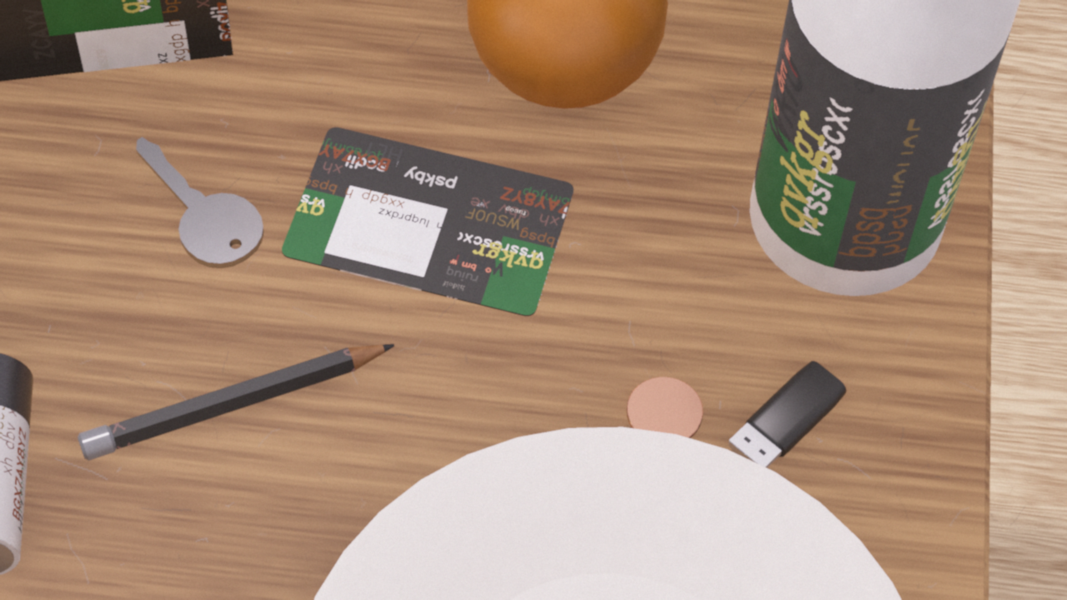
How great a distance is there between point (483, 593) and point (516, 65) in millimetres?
175

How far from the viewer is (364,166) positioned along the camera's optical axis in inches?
30.04

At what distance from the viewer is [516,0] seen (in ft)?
2.40

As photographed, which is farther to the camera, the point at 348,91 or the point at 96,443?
the point at 348,91

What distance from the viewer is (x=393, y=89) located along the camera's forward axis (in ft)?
2.56

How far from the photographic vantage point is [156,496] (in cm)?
69.8

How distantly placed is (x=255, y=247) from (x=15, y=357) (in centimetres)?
8.4

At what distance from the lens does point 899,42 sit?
2.069 ft

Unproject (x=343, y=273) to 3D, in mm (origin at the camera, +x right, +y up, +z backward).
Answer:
(-62, 9, -742)

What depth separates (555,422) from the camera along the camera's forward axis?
2.346 ft

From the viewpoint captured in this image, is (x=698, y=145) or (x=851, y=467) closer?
(x=851, y=467)

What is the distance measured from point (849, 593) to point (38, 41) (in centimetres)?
32.4

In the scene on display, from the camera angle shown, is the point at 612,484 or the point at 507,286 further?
the point at 507,286

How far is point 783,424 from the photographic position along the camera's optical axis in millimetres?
708

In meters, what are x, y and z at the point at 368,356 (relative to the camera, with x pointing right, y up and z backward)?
(-0.052, -0.018, -0.719)

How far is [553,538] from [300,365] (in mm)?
98

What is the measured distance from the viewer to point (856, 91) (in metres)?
0.65
